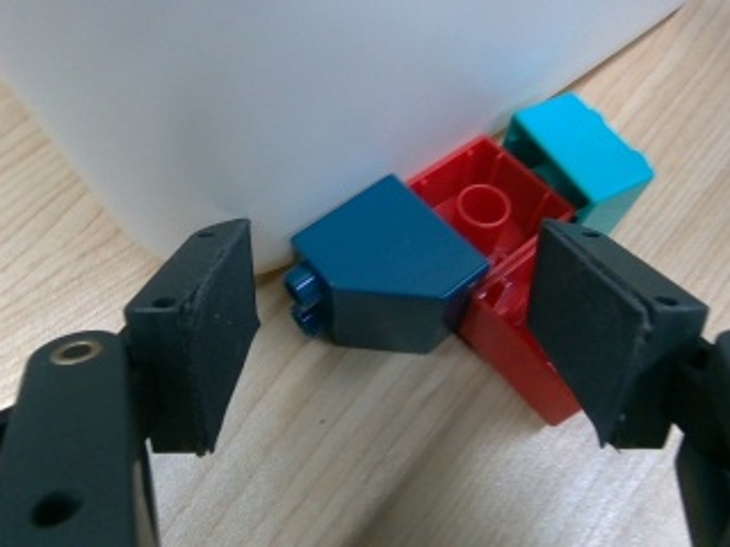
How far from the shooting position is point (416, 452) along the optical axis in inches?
4.48

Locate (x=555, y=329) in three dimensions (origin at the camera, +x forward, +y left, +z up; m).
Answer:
(0.091, -0.035, -0.010)

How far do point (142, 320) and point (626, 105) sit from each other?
16.9 cm

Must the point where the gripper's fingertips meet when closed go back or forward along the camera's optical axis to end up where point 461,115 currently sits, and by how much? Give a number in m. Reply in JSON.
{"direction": "forward", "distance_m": 0.019}

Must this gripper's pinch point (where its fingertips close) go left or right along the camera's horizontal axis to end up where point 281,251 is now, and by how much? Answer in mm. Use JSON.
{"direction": "left", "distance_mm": 25}

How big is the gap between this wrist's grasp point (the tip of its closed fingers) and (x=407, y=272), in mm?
6

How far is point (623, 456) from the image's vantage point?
114mm

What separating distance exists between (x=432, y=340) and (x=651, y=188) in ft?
0.295

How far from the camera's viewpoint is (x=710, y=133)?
16.3 centimetres

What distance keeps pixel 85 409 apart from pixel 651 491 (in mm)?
115

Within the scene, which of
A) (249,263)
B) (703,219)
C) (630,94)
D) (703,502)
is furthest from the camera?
(630,94)

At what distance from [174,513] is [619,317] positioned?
9.7 cm

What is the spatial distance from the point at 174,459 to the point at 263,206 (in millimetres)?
61

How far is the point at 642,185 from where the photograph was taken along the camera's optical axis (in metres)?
0.119

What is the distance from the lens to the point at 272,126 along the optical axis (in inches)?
3.59

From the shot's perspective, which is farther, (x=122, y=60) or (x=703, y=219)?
(x=703, y=219)

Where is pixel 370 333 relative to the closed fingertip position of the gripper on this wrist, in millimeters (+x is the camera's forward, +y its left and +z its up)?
(11, 3, -19)

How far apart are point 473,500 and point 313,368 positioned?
48 mm

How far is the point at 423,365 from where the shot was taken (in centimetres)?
12.4

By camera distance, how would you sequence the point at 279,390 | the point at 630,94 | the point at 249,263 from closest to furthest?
1. the point at 249,263
2. the point at 279,390
3. the point at 630,94

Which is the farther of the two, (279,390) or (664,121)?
(664,121)

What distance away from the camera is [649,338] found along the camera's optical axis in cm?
7.0

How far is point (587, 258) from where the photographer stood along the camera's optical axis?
8.3 centimetres

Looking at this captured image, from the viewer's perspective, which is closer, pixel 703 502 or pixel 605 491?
pixel 703 502

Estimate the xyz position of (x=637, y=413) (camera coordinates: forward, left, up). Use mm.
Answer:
(75, -42, -22)

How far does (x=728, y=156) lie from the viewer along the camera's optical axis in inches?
6.25

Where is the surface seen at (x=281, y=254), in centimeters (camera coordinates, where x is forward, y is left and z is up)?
(12.1, 2.0, 0.5)
